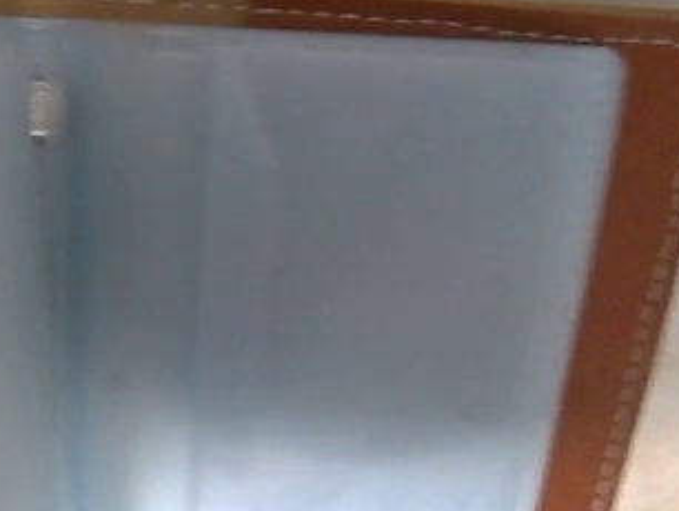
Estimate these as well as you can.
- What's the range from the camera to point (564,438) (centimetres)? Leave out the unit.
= 12.3
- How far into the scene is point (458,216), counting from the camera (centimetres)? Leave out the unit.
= 10.3
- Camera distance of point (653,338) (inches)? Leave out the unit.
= 4.7
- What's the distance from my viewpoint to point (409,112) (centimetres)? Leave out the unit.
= 9.8
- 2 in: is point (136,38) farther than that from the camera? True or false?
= true
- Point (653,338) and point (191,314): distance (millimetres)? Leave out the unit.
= 62
